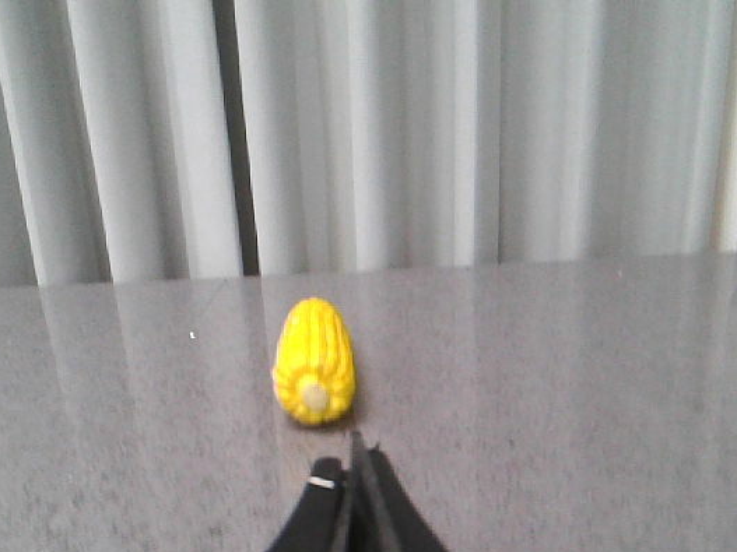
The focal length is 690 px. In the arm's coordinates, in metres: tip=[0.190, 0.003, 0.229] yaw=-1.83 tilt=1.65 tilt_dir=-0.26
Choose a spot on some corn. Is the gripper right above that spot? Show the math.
Corn: at (315, 358)
Going straight down, the gripper lands: below the image
Gap right in the image ≈ -0.028 m
Gap up in the image ≈ 0.279 m
Image right, in the arm's axes = (cos(yaw), sin(yaw)) = (cos(-1.83), sin(-1.83)) = (-0.256, -0.967)
Image up, in the arm's axes = (-sin(yaw), cos(yaw)) = (0.967, -0.256)
Move = gap right × image right + gap up × image up = -0.028 × (-0.256, -0.967) + 0.279 × (0.967, -0.256) = (0.277, -0.044) m
Target = tip + move = (0.190, 0.003) + (0.277, -0.044) = (0.467, -0.041) m
Distance to move = √(0.277² + (-0.044)²) = 0.280 m
Lined up (within 0.02 m)? 0.280 ≥ 0.02, so no
